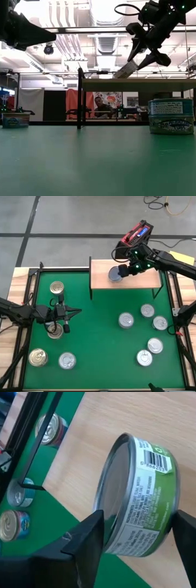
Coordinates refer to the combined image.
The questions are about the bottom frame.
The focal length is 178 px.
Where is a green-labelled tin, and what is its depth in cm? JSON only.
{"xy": [139, 501], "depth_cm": 9.4}
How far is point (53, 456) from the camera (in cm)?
47.3
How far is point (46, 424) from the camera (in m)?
0.207
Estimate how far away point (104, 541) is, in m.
0.104
